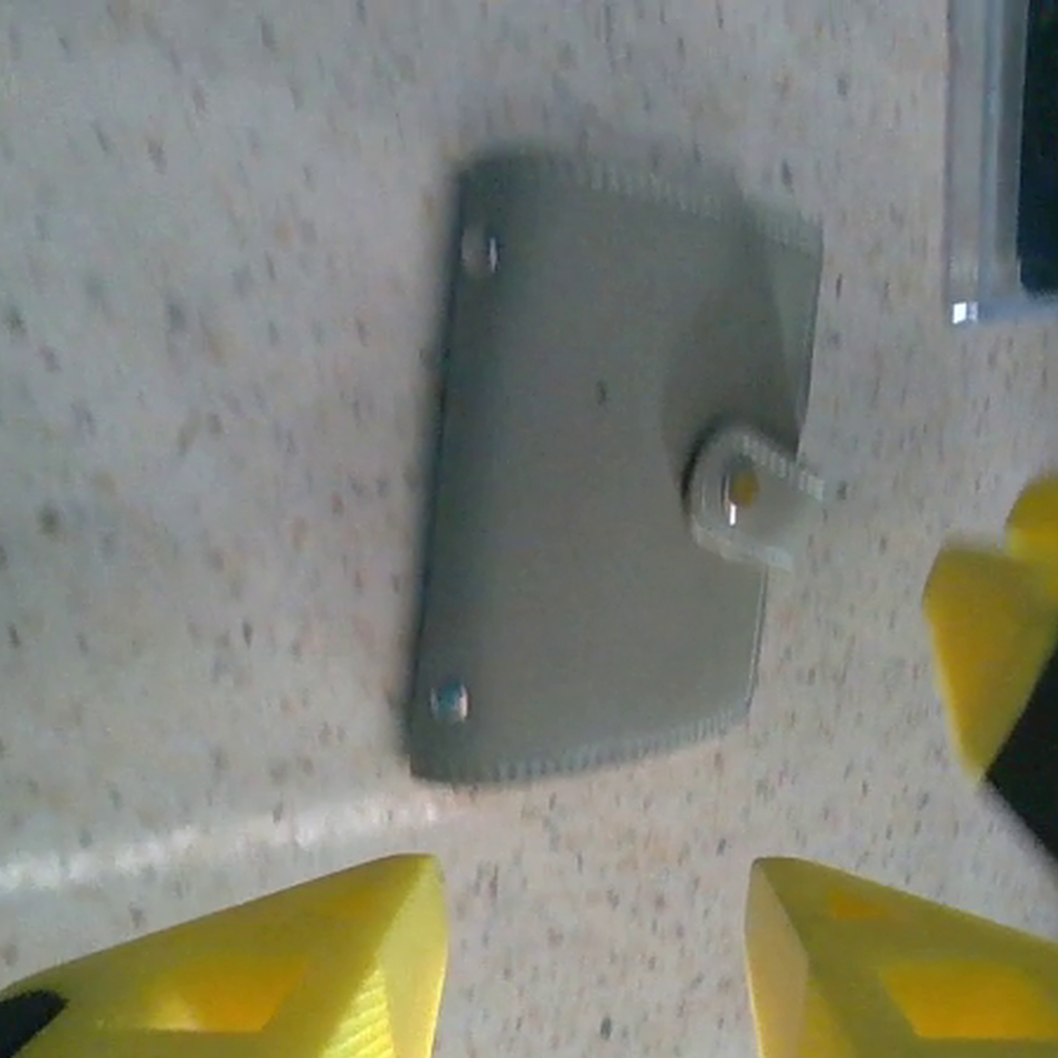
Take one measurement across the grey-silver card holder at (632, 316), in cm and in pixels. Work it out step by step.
Physical size ≈ 10.5 cm
Edge pixels: (587, 763), (644, 172)
Size in the image = sqrt((644 - 587)^2 + (763 - 172)^2) = 594 px
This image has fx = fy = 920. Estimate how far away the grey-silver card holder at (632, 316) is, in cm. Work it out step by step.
Distance from the camera = focal length * physical size / size in the image = 920 * 10.5 / 594 = 16.3 cm
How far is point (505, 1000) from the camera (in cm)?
18.8
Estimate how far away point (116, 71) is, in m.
0.118
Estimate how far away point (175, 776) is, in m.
0.139
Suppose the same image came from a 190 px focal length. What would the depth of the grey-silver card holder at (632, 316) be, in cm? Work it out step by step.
Distance from the camera = focal length * physical size / size in the image = 190 * 10.5 / 594 = 3.4 cm
